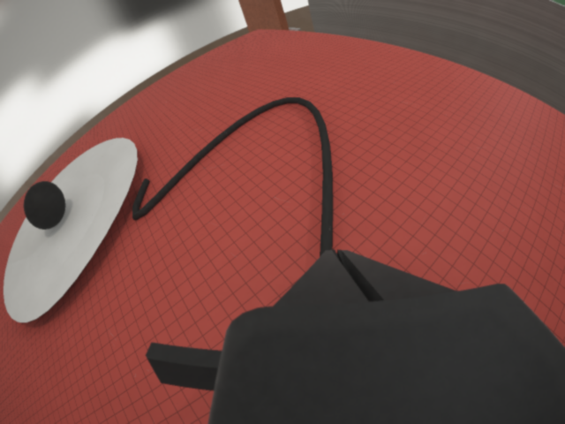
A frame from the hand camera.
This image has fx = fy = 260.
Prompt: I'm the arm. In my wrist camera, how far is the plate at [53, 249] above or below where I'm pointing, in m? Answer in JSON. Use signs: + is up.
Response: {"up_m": -0.053}

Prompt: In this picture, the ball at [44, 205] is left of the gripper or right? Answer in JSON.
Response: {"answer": "left"}

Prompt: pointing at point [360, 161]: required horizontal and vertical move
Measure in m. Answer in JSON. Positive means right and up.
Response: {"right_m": 0.031, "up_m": 0.030}

